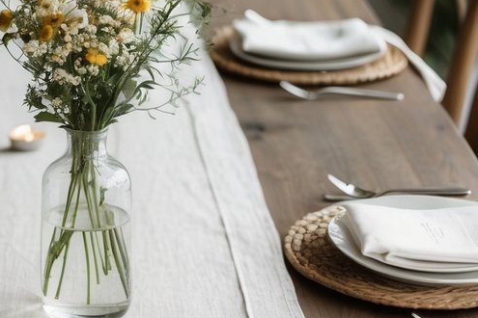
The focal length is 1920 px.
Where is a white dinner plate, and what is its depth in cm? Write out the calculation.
Location: (302, 64)
Opposite edges: (233, 53), (384, 54)
Size in pixels = sqrt((384 - 233)^2 + (54 - 53)^2) = 151 px
Actual size ≈ 20.4 cm
Depth = focal length * actual size / size in pixels = 1920 * 20.4 / 151 = 259.4 cm
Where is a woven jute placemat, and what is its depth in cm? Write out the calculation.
Location: (307, 78)
Opposite edges: (212, 59), (401, 70)
Size in pixels = sqrt((401 - 212)^2 + (70 - 59)^2) = 189 px
Actual size ≈ 25.4 cm
Depth = focal length * actual size / size in pixels = 1920 * 25.4 / 189 = 258.0 cm
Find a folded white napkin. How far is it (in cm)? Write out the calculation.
Location: (328, 43)
Opposite edges: (234, 25), (440, 76)
Size in pixels = sqrt((440 - 234)^2 + (76 - 25)^2) = 212 px
Actual size ≈ 29.2 cm
Depth = focal length * actual size / size in pixels = 1920 * 29.2 / 212 = 264.5 cm
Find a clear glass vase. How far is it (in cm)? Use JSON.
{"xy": [86, 232], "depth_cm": 195.9}
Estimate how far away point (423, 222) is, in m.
2.068
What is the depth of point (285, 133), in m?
2.402
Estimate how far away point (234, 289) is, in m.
2.023
